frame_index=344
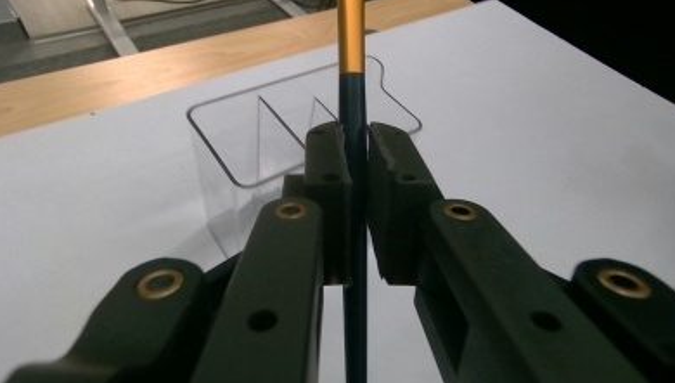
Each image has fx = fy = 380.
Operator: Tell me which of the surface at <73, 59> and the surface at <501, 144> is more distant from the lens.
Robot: The surface at <73, 59>
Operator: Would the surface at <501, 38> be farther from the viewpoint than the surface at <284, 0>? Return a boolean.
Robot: False
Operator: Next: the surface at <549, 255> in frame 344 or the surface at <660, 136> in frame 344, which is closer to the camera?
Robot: The surface at <549, 255> in frame 344
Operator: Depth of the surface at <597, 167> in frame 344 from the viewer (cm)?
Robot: Approximately 38.1cm
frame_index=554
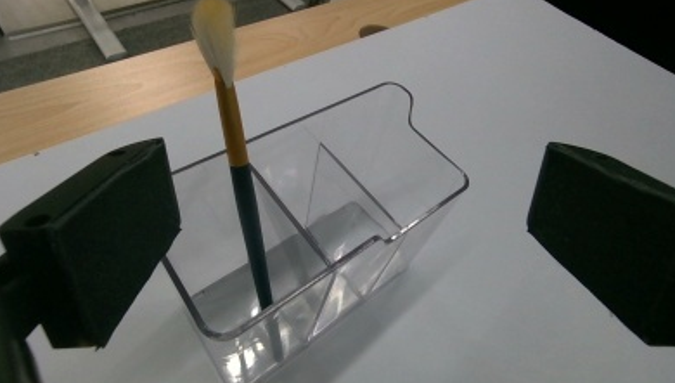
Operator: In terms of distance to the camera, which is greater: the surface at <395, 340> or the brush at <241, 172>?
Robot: The surface at <395, 340>
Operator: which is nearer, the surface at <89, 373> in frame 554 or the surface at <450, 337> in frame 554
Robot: The surface at <89, 373> in frame 554
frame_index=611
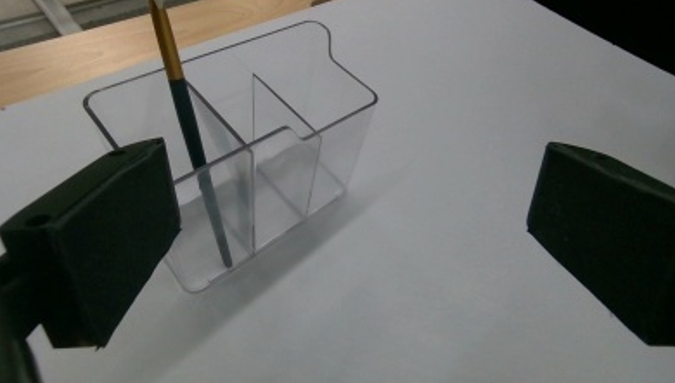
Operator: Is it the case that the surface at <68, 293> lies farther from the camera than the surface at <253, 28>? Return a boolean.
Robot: False
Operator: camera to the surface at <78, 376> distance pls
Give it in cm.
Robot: Approximately 17.8cm
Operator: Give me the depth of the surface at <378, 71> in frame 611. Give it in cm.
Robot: Approximately 36.9cm
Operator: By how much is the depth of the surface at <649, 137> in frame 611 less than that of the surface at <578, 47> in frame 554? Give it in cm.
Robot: 7.1cm
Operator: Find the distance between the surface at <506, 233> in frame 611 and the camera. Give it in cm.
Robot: Approximately 27.4cm
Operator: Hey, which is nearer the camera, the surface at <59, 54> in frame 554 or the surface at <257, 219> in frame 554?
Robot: The surface at <257, 219> in frame 554
